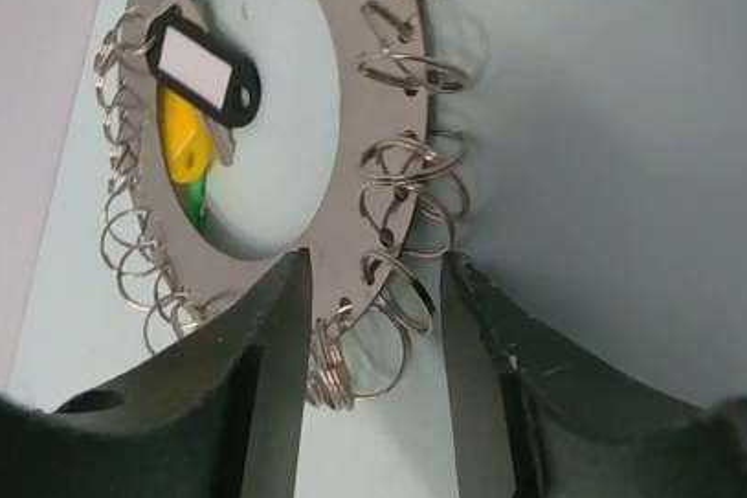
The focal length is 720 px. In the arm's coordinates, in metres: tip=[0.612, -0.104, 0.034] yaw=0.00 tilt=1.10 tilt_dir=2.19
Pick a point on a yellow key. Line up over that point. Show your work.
Yellow key: pixel (188, 146)
Going straight down, the gripper lands at: (446, 256)
Error right in the image ≈ -0.109 m
Error up in the image ≈ 0.025 m
Image right, in the arm's axes = (cos(yaw), sin(yaw)) = (cos(0.00), sin(0.00)) = (1.000, 0.000)
Image up, in the arm's axes = (-sin(yaw), cos(yaw)) = (0.000, 1.000)
Move = error right * image right + error up * image up = -0.109 * (1.000, 0.000) + 0.025 * (0.000, 1.000) = (-0.109, 0.025) m
New position = tip + move = (0.612, -0.104) + (-0.109, 0.025) = (0.503, -0.079) m
Distance to move = sqrt((-0.109)^2 + 0.025^2) = 0.112 m
Lined up before the move (within 0.02 m)? 0.112 >= 0.02, so no
